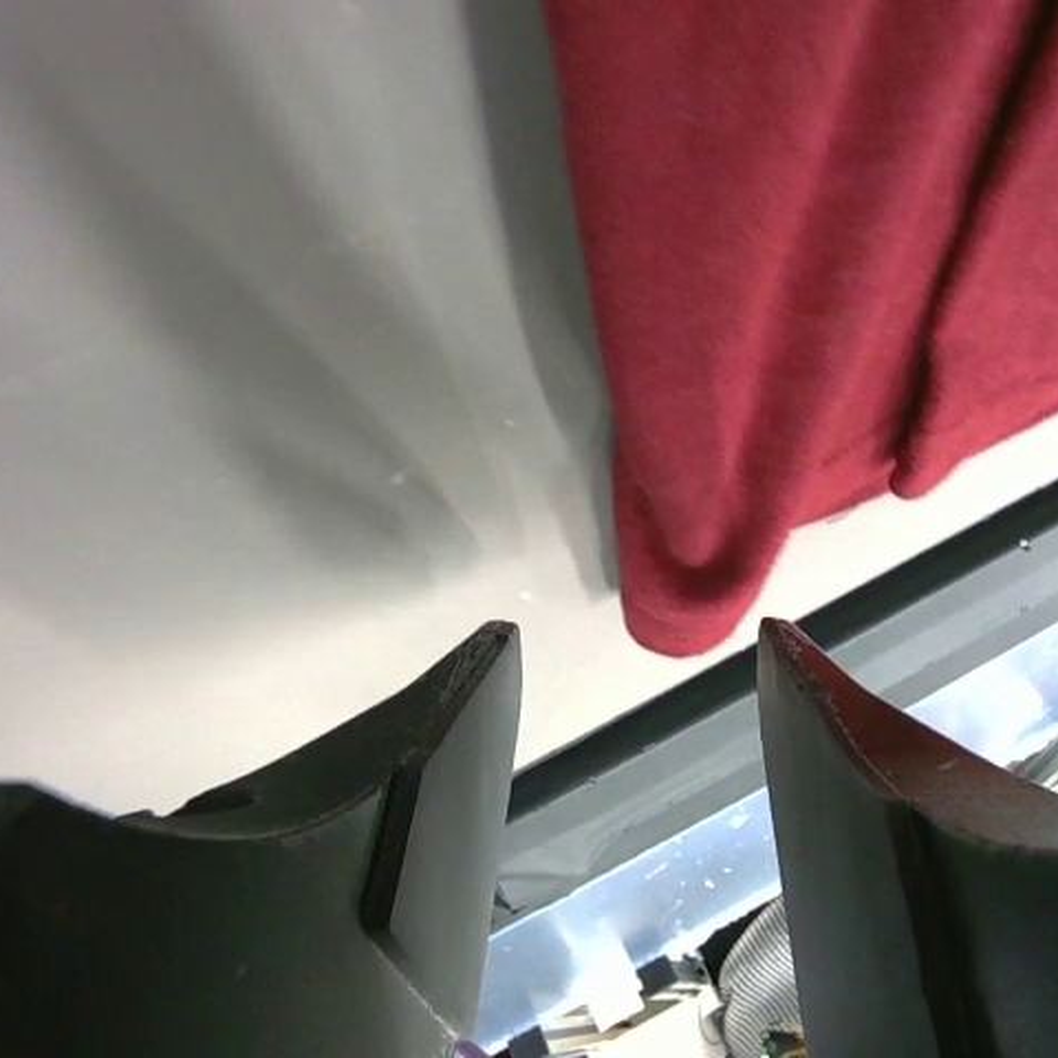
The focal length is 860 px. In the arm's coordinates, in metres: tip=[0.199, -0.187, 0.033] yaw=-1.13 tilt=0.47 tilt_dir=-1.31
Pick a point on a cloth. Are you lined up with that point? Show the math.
Cloth: at (887, 230)
Spot straight below the gripper: (572, 528)
Offset right in the picture ≈ 0.047 m
Offset up in the picture ≈ 0.060 m
Picture right, in the arm's axes = (cos(yaw), sin(yaw)) = (cos(-1.13), sin(-1.13)) = (0.427, -0.904)
Picture up, in the arm's axes = (-sin(yaw), cos(yaw)) = (0.904, 0.427)
Move = offset right · picture right + offset up · picture up = 0.047 · (0.427, -0.904) + 0.060 · (0.904, 0.427) = (0.074, -0.017) m
Goal = tip + move = (0.199, -0.187) + (0.074, -0.017) = (0.273, -0.204) m
Distance to move = √(0.074² + (-0.017)²) = 0.076 m
Lined up (within 0.02 m)? 0.076 ≥ 0.02, so no
